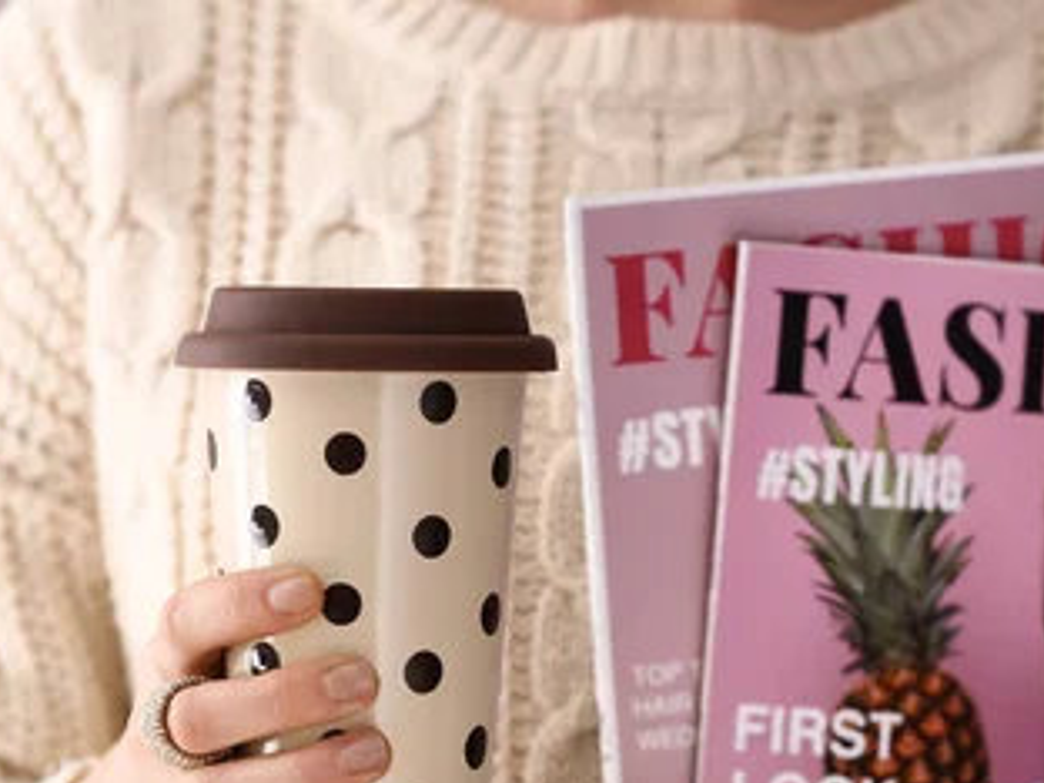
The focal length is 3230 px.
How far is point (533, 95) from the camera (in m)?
0.977
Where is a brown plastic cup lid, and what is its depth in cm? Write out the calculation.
Pixel: (366, 329)
Endpoints: (182, 339), (553, 346)
Size in pixels = √((553 - 182)² + (346 - 339)²) = 371 px
Physical size ≈ 8.8 cm
Distance = focal length · physical size / size in pixels = 3230 · 8.8 / 371 = 76.6 cm
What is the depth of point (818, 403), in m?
0.915
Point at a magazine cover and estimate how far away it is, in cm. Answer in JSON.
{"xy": [978, 637], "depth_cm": 94.1}
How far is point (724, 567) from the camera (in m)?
0.921
